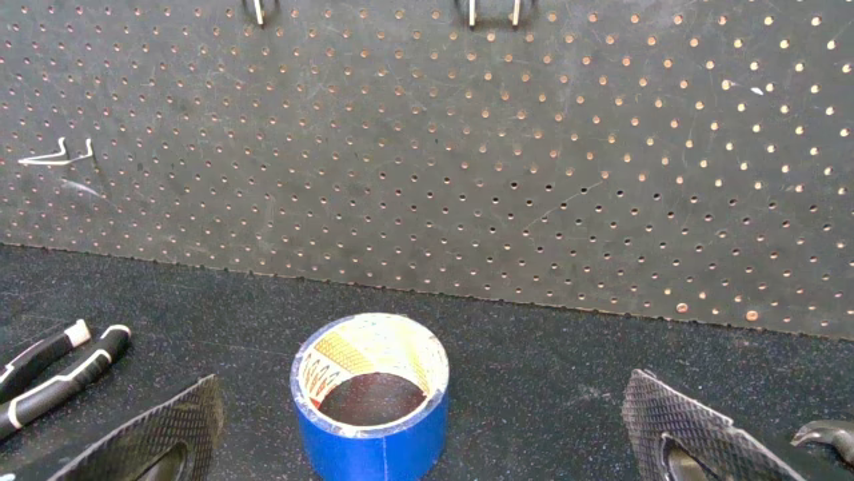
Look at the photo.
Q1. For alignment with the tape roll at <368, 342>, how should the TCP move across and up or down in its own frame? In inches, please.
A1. left 1.5, down 4.4

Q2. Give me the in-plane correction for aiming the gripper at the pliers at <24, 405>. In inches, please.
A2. left 9.6, down 5.4

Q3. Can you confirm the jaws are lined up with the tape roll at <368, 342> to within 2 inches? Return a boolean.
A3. False

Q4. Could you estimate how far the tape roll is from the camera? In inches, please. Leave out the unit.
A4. 11.0

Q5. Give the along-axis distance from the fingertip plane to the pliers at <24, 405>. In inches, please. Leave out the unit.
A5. 4.2

